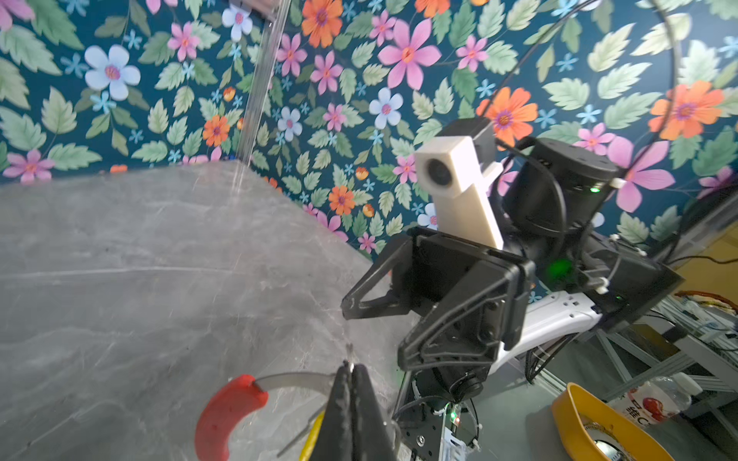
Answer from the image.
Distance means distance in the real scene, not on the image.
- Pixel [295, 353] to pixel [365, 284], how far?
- about 29.9 cm
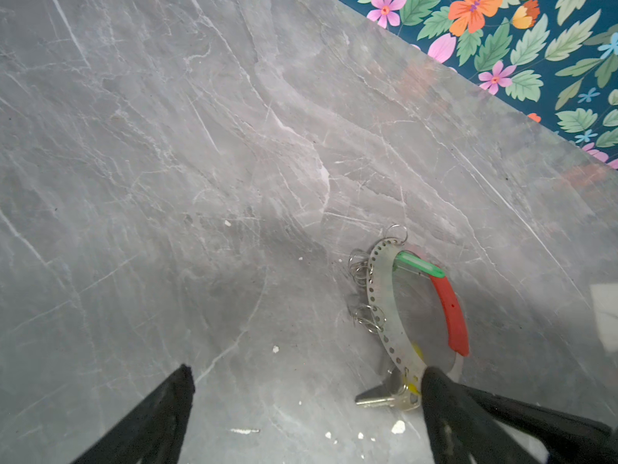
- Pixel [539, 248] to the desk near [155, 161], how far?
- about 48.3 cm
